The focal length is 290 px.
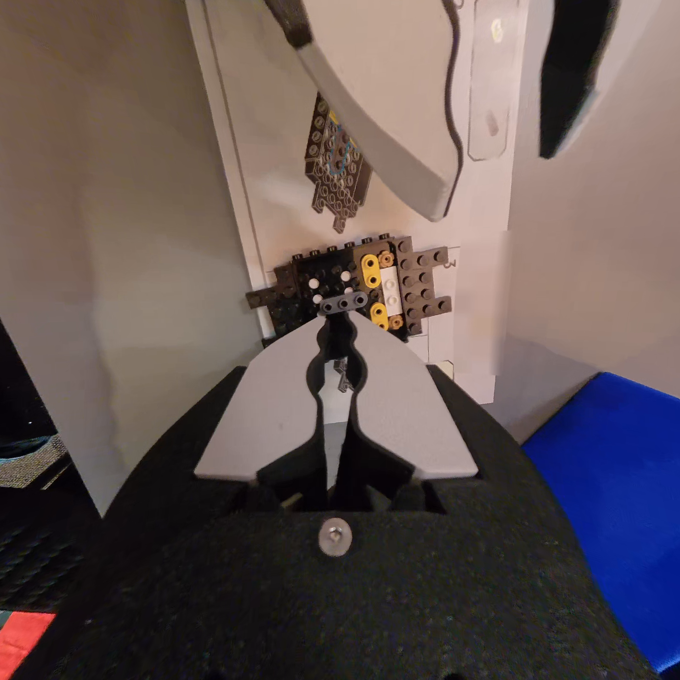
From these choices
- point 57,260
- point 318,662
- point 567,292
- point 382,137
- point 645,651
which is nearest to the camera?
point 318,662

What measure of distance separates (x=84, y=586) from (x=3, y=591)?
0.338 m

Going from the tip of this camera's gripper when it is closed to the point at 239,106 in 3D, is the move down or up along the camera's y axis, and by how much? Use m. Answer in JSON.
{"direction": "up", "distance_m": 0.085}

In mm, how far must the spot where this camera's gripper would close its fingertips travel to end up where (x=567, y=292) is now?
127

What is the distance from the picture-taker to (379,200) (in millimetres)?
131

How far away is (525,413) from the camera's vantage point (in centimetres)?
18.3

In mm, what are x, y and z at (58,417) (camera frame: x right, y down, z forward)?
(-159, 44, 161)

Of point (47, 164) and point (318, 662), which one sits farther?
point (47, 164)

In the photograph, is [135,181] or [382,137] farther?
[135,181]

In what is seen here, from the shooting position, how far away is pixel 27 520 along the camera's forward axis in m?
0.214

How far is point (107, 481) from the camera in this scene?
0.589 ft

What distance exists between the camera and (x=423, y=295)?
0.141 metres

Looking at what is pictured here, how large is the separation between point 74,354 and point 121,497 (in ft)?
0.434

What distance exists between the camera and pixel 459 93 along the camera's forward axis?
11.9cm

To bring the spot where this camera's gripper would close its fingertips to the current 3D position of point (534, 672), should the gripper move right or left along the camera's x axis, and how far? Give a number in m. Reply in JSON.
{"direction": "right", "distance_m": 0.026}

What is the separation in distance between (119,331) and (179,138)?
0.316ft

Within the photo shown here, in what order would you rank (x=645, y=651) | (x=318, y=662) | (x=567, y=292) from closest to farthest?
(x=318, y=662), (x=645, y=651), (x=567, y=292)

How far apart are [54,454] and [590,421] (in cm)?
50.0

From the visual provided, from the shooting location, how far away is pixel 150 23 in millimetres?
106

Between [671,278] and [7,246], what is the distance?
0.333 m

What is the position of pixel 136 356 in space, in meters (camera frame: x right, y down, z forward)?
(-0.108, 0.009, 0.152)

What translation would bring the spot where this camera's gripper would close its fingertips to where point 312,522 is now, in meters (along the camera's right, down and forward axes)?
(-0.004, 0.043, -0.092)

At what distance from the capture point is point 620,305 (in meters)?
0.160

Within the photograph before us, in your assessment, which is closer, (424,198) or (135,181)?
(424,198)

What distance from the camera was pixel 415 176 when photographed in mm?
70

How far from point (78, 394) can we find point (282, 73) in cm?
18.7

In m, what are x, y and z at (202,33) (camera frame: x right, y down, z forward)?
(-0.051, -0.115, 0.107)
